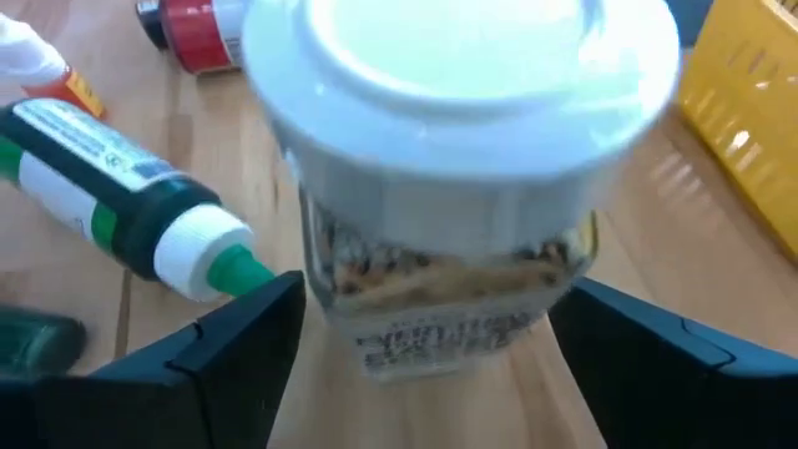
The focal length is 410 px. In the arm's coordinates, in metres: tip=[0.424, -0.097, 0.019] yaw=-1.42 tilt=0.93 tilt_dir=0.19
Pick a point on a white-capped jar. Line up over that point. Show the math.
White-capped jar: pixel (461, 110)
Where the gripper would land: (435, 290)
Error right in the picture ≈ -0.001 m
Error up in the picture ≈ -0.014 m, after correcting for the viewing angle (in raw pixels, the point is above the landing spot)
Picture right, in the arm's axes = (cos(yaw), sin(yaw)) = (cos(-1.42), sin(-1.42)) = (0.150, -0.989)
Picture up, in the arm's axes = (-sin(yaw), cos(yaw)) = (0.989, 0.150)
Move = error right * picture right + error up * picture up = -0.001 * (0.150, -0.989) + (-0.014) * (0.989, 0.150) = (-0.014, -0.001) m
Target = tip + move = (0.424, -0.097) + (-0.014, -0.001) = (0.410, -0.098) m
Length of the move = sqrt((-0.014)^2 + (-0.001)^2) = 0.014 m
Lined up to begin with (within 0.02 m)? 0.014 < 0.02, so yes
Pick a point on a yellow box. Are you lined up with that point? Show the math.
Yellow box: pixel (738, 89)
Where the gripper would land: (435, 290)
Error right in the picture ≈ 0.110 m
Error up in the picture ≈ 0.071 m
Picture right, in the arm's axes = (cos(yaw), sin(yaw)) = (cos(-1.42), sin(-1.42)) = (0.150, -0.989)
Picture up, in the arm's axes = (-sin(yaw), cos(yaw)) = (0.989, 0.150)
Move = error right * picture right + error up * picture up = 0.110 * (0.150, -0.989) + 0.071 * (0.989, 0.150) = (0.087, -0.098) m
Target = tip + move = (0.424, -0.097) + (0.087, -0.098) = (0.511, -0.195) m
Length of the move = sqrt(0.087^2 + (-0.098)^2) = 0.131 m
Lined up (within 0.02 m)? 0.131 >= 0.02, so no
